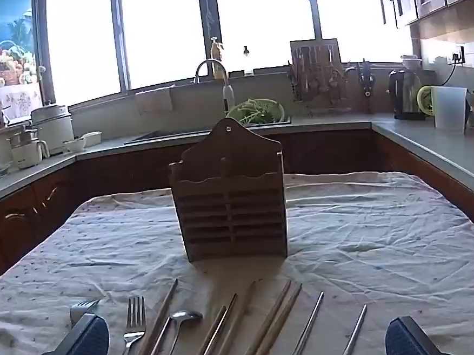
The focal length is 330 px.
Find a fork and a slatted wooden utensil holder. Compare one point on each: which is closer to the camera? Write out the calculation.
Fork: at (134, 331), depth ≈ 32.7 cm
Slatted wooden utensil holder: at (227, 183), depth ≈ 41.5 cm
Compare the depths: 32.7 < 41.5
Answer: fork
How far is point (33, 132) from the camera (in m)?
1.427
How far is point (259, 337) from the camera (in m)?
0.301
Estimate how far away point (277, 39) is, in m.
1.836
